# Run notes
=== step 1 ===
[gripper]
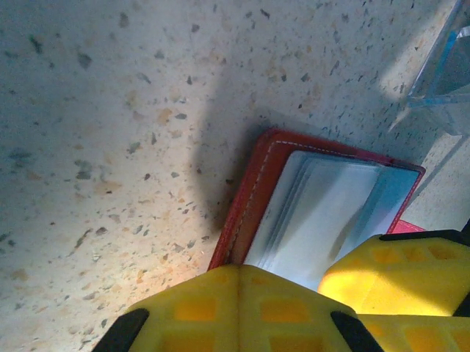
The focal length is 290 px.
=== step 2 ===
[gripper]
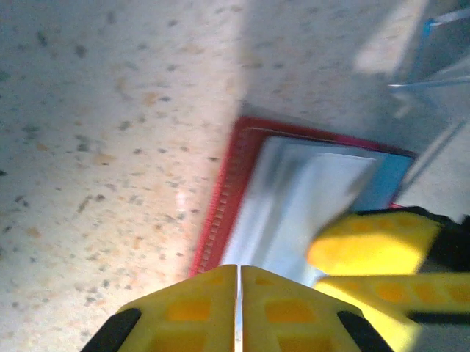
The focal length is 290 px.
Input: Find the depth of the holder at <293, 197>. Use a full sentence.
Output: Measured from the camera, the holder at <293, 197> is 11.8 cm away.
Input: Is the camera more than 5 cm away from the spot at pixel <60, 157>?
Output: Yes
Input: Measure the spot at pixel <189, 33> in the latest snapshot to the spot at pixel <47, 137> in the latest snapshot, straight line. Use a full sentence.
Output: The estimated distance from the spot at pixel <47, 137> in the latest snapshot to the spot at pixel <189, 33> in the latest snapshot is 4.2 cm.
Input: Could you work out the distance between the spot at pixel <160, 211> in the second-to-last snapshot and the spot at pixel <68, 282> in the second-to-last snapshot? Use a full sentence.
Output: The distance from the spot at pixel <160, 211> in the second-to-last snapshot to the spot at pixel <68, 282> in the second-to-last snapshot is 2.6 cm.
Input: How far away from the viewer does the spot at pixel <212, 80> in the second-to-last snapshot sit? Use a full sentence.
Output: From the lens, the spot at pixel <212, 80> in the second-to-last snapshot is about 6.5 cm away.
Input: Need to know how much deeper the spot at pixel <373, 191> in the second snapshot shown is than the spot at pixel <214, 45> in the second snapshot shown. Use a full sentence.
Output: The front-to-back separation from the spot at pixel <214, 45> in the second snapshot shown back to the spot at pixel <373, 191> in the second snapshot shown is 9.0 cm.
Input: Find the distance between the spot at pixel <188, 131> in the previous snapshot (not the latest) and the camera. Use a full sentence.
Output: The range from the camera to the spot at pixel <188, 131> in the previous snapshot (not the latest) is 6.7 cm.
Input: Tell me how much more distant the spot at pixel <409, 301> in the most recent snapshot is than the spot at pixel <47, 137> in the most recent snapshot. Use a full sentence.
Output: The front-to-back separation from the spot at pixel <47, 137> in the most recent snapshot back to the spot at pixel <409, 301> in the most recent snapshot is 3.9 cm.
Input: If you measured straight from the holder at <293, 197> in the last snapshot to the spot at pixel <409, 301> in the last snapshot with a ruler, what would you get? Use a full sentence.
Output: The direct distance between the holder at <293, 197> in the last snapshot and the spot at pixel <409, 301> in the last snapshot works out to 5.6 cm.
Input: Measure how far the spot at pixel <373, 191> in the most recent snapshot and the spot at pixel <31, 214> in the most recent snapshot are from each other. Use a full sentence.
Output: The actual distance between the spot at pixel <373, 191> in the most recent snapshot and the spot at pixel <31, 214> in the most recent snapshot is close to 16.4 cm.
